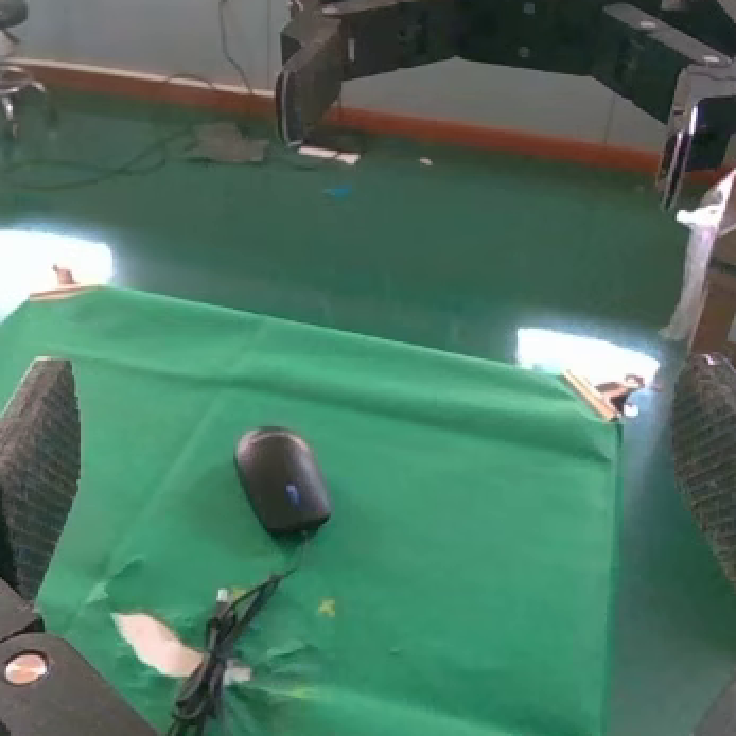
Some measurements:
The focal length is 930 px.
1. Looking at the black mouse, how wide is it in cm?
For the black mouse, the width is 5.9 cm.
